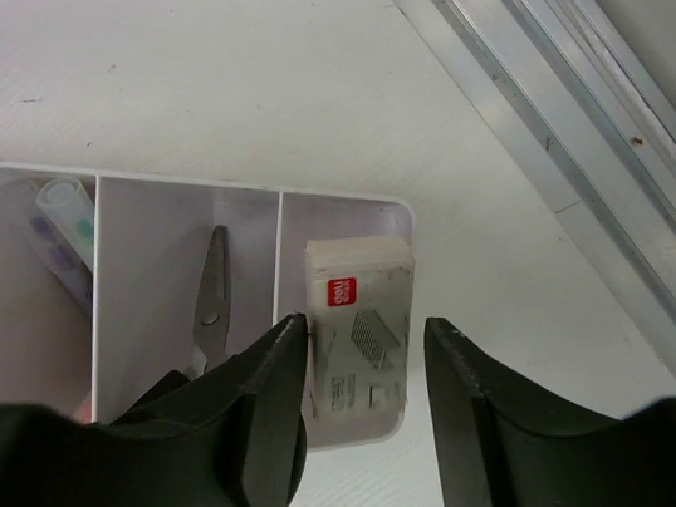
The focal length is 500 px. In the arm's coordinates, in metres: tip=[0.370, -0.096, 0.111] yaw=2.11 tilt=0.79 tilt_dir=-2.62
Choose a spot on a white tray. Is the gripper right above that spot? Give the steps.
White tray: at (37, 350)
Going straight down, the gripper lands at: (364, 326)
Gap right in the image ~ -0.125 m
Gap up in the image ~ -0.016 m
Image right, in the arm's axes = (cos(yaw), sin(yaw)) = (cos(2.11), sin(2.11)) = (-0.513, 0.858)
Image up, in the arm's axes = (-sin(yaw), cos(yaw)) = (-0.858, -0.513)
Move = gap right * image right + gap up * image up = -0.125 * (-0.513, 0.858) + (-0.016) * (-0.858, -0.513) = (0.078, -0.099) m
New position = tip + move = (0.370, -0.096) + (0.078, -0.099) = (0.448, -0.195) m
Distance to move = sqrt(0.078**2 + (-0.099)**2) = 0.126 m
Lined up (within 0.02 m)? 0.126 >= 0.02, so no
